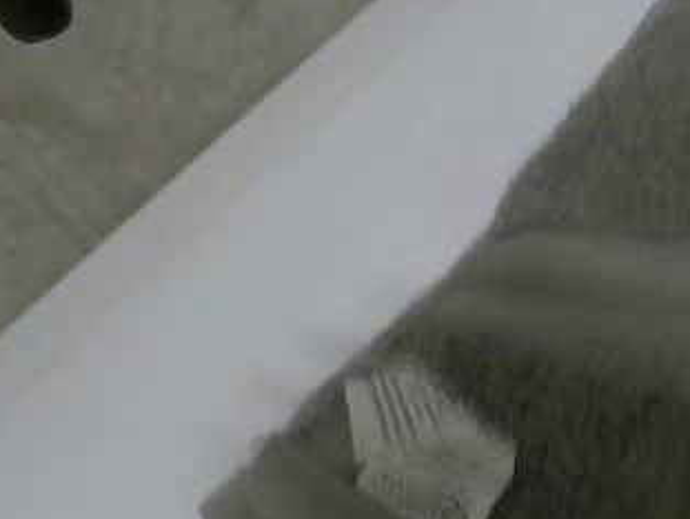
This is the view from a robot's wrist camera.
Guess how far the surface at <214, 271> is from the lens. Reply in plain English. Its depth is about 433 mm.
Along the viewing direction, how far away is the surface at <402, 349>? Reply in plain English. I'd say 270 mm.
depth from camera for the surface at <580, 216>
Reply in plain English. That's 271 mm.
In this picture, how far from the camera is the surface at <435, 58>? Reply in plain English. Around 491 mm.
